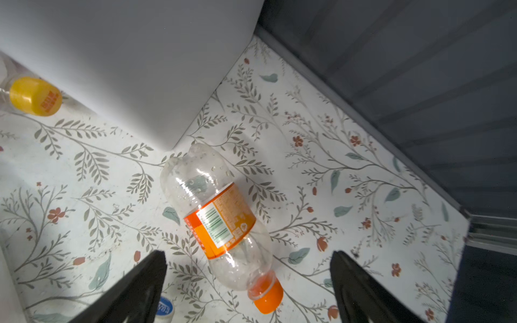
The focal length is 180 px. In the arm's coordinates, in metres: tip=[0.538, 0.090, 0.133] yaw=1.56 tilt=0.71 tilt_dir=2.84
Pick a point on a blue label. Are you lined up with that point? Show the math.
Blue label: at (166, 304)
Where the gripper would land if lowered straight down: (229, 236)
Error right in the picture ≈ -0.054 m
Error up in the picture ≈ -0.067 m
Picture right, in the arm's axes = (cos(yaw), sin(yaw)) = (cos(1.56), sin(1.56)) = (0.011, 1.000)
Picture up, in the arm's axes = (-sin(yaw), cos(yaw)) = (-1.000, 0.011)
Move = error right × picture right + error up × picture up = -0.054 × (0.011, 1.000) + (-0.067) × (-1.000, 0.011) = (0.066, -0.055) m
Goal = tip + move = (0.538, 0.090) + (0.066, -0.055) = (0.604, 0.035) m
Distance to move = √(0.066² + (-0.055)²) = 0.086 m
Lined up (within 0.02 m)? 0.086 ≥ 0.02, so no
